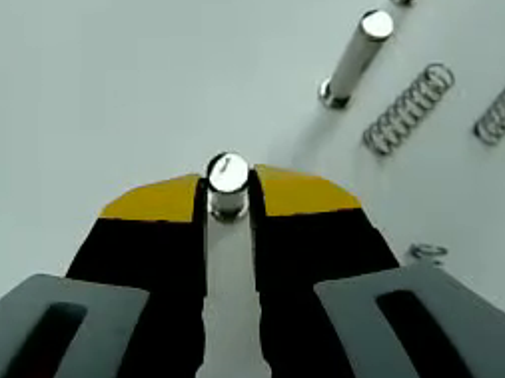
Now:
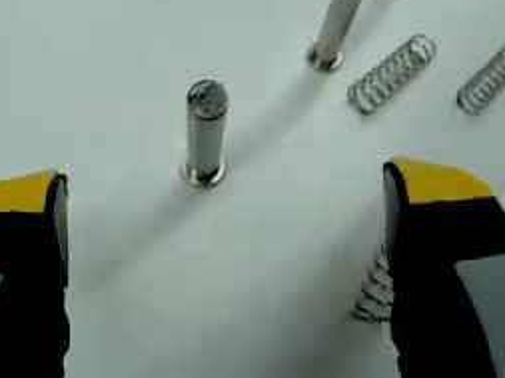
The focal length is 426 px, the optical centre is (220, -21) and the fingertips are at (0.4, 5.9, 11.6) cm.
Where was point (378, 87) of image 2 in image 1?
[394, 124]
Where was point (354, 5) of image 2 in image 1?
[372, 52]
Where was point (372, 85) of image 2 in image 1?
[388, 122]
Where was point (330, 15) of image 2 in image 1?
[346, 57]
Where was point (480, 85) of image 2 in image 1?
[497, 112]
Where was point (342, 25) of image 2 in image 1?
[359, 65]
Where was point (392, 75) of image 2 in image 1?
[408, 110]
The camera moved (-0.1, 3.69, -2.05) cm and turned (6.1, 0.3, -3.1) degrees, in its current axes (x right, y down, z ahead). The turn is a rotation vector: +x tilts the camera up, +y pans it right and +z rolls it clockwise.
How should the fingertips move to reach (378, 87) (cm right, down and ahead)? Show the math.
Match in image 1: (394, 124)
Lens distortion: too large to triangulate
Depth ≈ 18.4 cm
Right of the camera ≈ 7.3 cm
Down from the camera ≈ 5.0 cm
Offset = (right, down, depth) - fingertips = (7.3, 5.0, 18.4) - (0.4, 5.9, 11.6) = (6.9, -0.9, 6.8) cm
Between the fingers? no
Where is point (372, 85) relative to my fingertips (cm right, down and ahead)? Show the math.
Match in image 1: (388, 122)
Lens distortion: too large to triangulate
Depth ≈ 18.4 cm
Right of the camera ≈ 7.0 cm
Down from the camera ≈ 4.9 cm
Offset = (right, down, depth) - fingertips = (7.0, 4.9, 18.4) - (0.4, 5.9, 11.6) = (6.6, -1.0, 6.8) cm
Between the fingers? no
